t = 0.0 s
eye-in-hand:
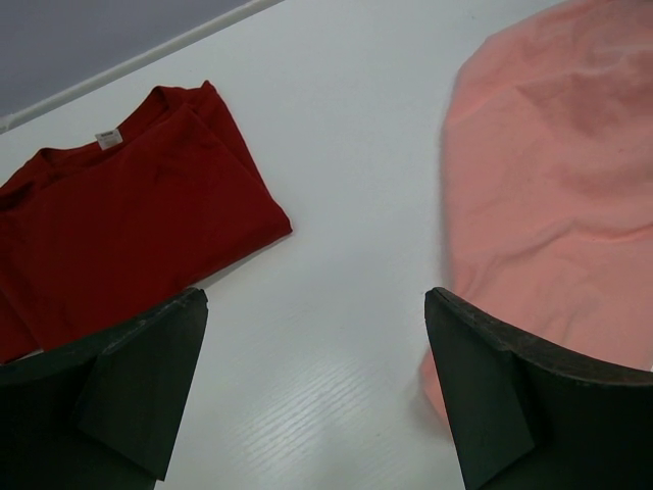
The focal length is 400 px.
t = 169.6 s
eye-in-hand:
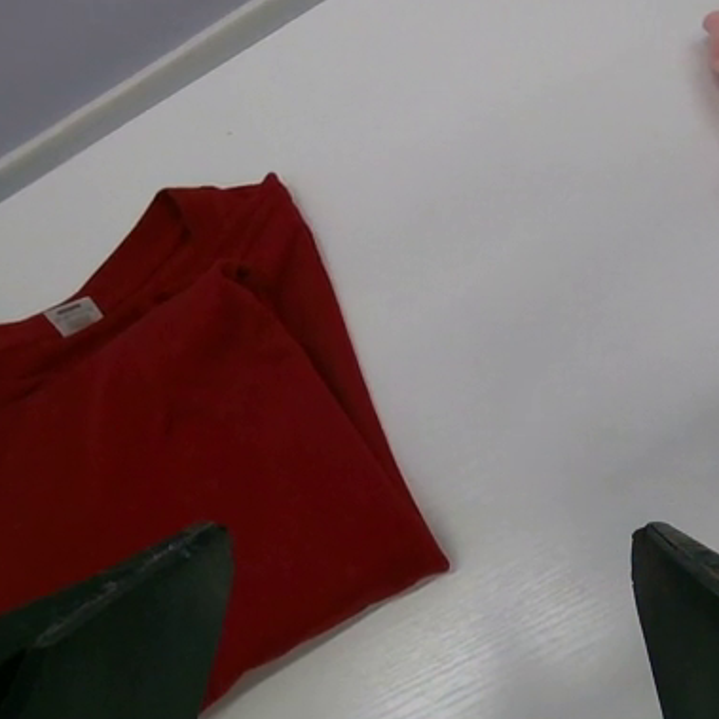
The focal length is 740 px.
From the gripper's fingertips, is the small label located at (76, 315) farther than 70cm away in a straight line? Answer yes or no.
no
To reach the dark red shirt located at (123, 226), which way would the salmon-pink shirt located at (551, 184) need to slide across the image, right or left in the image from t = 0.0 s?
left
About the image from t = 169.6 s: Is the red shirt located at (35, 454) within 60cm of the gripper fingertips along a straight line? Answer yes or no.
yes
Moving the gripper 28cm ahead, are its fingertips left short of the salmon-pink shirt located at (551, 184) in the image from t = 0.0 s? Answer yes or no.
no
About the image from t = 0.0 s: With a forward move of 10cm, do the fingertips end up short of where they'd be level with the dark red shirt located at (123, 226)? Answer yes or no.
yes
